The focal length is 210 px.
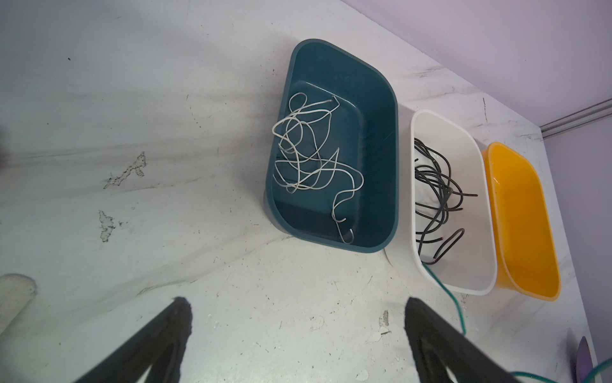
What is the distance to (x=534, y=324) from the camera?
41.2cm

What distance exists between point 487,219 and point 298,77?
13.78 inches

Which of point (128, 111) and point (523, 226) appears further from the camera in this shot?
point (523, 226)

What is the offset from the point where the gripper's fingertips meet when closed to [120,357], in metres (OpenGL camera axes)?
(-0.050, 0.006, 0.033)

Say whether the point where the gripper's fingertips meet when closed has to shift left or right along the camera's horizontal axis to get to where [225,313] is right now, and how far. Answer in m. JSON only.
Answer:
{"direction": "left", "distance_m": 0.077}

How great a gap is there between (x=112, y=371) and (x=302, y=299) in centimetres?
22.1

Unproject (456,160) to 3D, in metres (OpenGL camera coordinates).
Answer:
(0.283, 0.047, -0.390)

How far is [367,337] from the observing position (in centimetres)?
27.5

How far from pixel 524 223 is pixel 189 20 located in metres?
0.664

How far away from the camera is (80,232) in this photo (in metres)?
0.196

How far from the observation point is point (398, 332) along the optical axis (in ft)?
0.966

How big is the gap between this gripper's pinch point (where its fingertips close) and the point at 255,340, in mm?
173

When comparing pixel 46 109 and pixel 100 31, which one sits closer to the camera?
pixel 46 109

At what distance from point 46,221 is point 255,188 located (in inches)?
7.39

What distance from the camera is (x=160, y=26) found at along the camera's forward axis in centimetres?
27.1

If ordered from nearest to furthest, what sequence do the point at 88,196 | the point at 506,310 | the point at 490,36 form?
the point at 88,196, the point at 506,310, the point at 490,36

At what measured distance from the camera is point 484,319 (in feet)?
1.195

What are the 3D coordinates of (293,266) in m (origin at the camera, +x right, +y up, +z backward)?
(-0.009, -0.088, -0.262)

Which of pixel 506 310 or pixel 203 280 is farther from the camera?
pixel 506 310

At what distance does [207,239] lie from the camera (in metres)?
0.234

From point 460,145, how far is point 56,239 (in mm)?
542

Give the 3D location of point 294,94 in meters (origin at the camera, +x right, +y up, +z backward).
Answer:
(-0.010, 0.128, -0.316)

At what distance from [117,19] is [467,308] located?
627 millimetres

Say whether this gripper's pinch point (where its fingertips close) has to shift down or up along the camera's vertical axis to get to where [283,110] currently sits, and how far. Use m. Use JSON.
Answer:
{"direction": "up", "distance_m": 0.129}

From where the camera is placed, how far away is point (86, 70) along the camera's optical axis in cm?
22.9

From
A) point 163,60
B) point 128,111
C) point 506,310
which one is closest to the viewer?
point 128,111

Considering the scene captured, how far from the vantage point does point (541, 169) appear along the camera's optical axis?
58.6 centimetres
